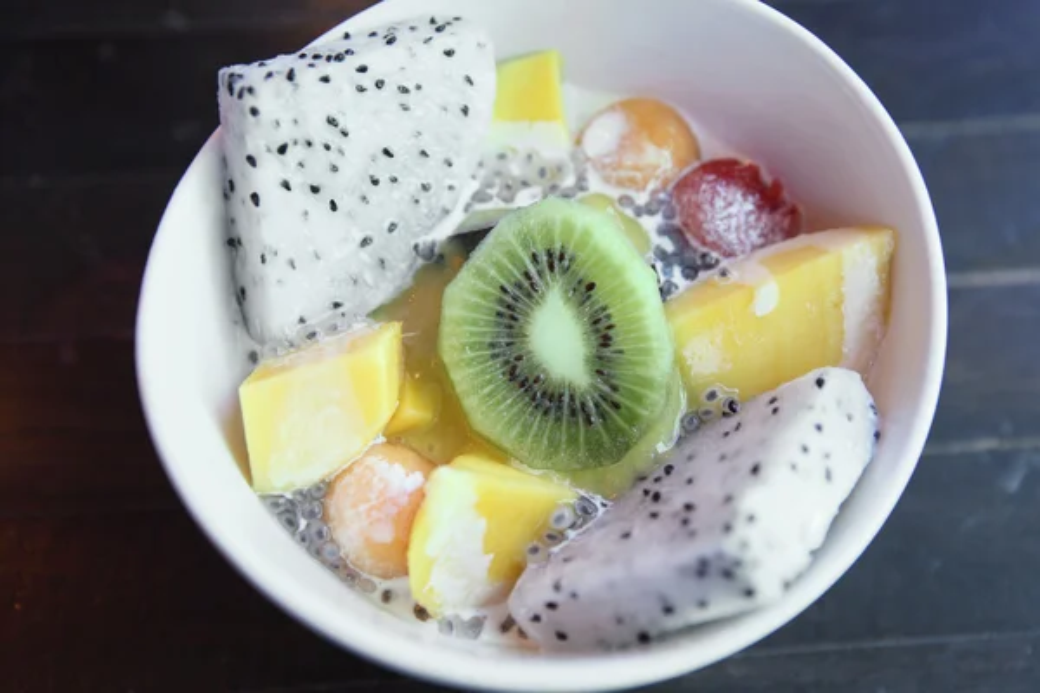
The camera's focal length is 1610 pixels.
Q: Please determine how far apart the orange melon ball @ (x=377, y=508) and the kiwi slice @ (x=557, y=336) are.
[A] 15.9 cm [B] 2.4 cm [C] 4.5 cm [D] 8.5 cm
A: C
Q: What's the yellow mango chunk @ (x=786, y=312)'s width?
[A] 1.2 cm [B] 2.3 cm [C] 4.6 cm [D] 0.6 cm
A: B
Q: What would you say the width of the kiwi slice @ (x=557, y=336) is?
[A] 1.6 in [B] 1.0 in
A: A
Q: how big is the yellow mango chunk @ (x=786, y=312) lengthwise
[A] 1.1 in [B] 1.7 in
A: B
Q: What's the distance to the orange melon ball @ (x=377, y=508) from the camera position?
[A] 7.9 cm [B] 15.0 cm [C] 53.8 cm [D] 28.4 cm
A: D
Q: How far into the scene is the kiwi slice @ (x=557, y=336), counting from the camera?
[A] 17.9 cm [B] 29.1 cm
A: B
